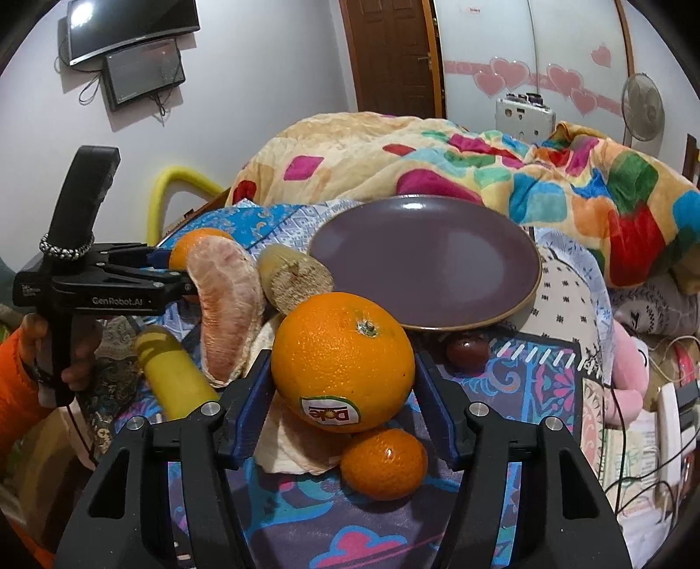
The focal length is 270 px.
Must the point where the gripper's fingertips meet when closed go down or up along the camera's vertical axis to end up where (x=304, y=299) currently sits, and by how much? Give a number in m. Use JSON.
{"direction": "up", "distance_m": 0.032}

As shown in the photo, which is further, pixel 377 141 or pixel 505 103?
pixel 505 103

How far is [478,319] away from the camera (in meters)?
0.14

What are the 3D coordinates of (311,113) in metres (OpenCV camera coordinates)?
(-0.256, -1.468, 1.891)

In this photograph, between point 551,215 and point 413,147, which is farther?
point 413,147

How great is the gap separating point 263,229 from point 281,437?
0.26 m

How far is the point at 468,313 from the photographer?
6.26 inches

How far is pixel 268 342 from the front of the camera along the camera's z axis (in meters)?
0.15

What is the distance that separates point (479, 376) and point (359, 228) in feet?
0.58

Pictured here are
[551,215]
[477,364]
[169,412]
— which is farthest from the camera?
[551,215]

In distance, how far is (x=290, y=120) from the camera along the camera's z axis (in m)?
1.71

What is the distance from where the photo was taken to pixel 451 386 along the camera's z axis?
8.6 cm

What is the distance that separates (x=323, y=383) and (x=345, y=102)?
2922 millimetres

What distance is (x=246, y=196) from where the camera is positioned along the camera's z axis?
69.7cm

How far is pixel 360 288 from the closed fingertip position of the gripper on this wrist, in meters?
0.08

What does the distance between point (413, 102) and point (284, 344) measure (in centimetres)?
272.4

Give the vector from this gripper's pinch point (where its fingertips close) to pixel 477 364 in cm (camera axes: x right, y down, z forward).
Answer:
(7.7, 0.6, 0.9)

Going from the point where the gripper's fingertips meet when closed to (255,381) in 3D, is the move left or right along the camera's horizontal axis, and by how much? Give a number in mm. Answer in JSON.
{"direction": "left", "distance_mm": 33}

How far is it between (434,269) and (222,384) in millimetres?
176

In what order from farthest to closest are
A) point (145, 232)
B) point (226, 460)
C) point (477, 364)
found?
point (145, 232) > point (477, 364) > point (226, 460)

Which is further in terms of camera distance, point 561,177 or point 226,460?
point 561,177

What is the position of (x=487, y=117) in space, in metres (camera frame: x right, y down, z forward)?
(1.012, -1.202, 1.399)

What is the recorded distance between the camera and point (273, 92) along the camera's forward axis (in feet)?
4.83

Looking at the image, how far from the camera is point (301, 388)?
3.67 inches

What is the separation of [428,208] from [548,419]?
9.91 inches

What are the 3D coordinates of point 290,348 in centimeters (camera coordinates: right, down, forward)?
(-1.9, 2.2, 9.9)

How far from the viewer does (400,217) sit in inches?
10.78
